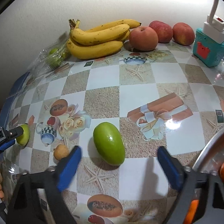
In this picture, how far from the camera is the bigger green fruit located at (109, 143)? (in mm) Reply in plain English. The z-distance from the camera to the bigger green fruit located at (109, 143) is 115 millimetres.
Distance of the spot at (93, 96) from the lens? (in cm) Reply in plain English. Relative to the camera, the spot at (93, 96) sits at a depth of 19.4 centimetres.
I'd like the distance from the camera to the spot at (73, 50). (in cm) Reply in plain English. Measured from the camera, the spot at (73, 50) is 25.0 centimetres away.
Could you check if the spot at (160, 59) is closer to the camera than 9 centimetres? No.
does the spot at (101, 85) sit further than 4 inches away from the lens Yes.
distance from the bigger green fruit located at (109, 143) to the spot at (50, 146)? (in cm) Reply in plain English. The Euclidean distance from the bigger green fruit located at (109, 143) to the spot at (50, 146) measures 13.3 centimetres.
